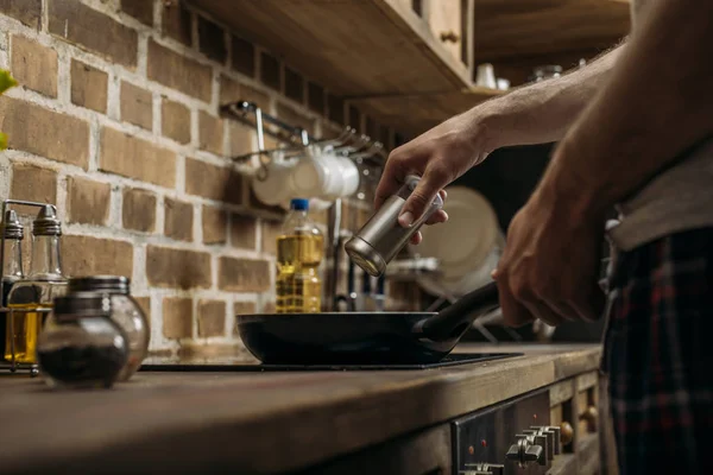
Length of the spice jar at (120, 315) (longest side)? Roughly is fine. 0.1m.
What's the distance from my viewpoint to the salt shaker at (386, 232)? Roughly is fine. 1.7m.
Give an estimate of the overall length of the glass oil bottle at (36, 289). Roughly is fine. 0.2m.
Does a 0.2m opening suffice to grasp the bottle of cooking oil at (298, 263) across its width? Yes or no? Yes.
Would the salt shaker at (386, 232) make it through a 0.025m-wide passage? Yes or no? No.
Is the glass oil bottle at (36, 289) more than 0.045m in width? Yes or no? Yes.
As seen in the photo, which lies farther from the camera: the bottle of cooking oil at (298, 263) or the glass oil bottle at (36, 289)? The bottle of cooking oil.
